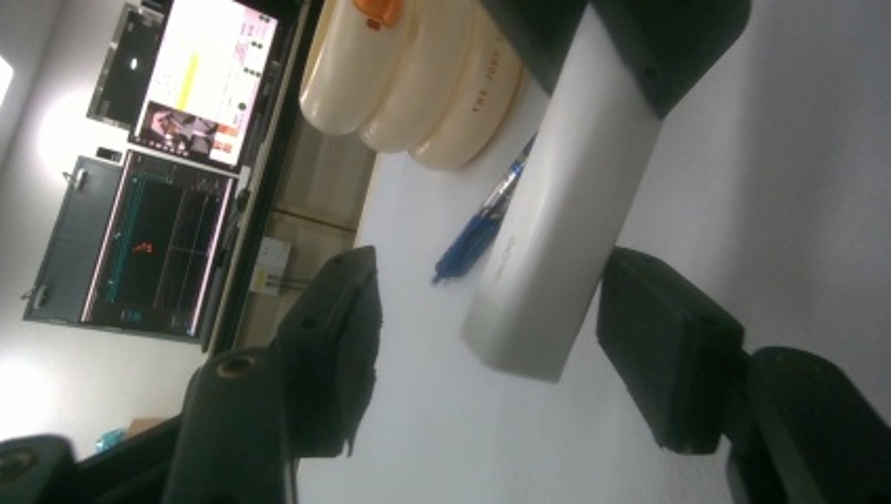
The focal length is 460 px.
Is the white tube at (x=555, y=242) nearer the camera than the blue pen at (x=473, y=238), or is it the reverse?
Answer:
The white tube, it seems.
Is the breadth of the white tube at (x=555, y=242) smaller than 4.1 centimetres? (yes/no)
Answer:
yes
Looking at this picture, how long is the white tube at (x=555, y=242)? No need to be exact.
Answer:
close to 6 centimetres
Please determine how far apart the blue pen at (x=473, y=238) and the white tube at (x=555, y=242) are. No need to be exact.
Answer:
approx 14 centimetres
